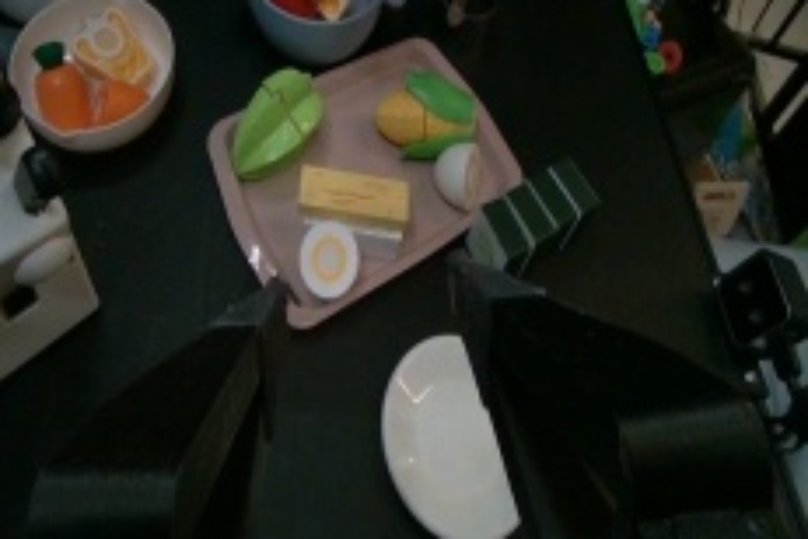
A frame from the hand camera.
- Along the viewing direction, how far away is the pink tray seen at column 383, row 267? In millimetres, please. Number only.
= 387
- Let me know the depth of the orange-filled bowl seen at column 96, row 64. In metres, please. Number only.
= 0.410
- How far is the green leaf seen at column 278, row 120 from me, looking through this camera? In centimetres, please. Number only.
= 40.7
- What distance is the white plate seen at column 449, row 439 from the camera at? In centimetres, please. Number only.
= 34.6
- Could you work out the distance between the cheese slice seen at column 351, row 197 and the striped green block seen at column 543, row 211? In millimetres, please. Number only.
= 139
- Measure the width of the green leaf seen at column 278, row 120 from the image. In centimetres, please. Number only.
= 4.9
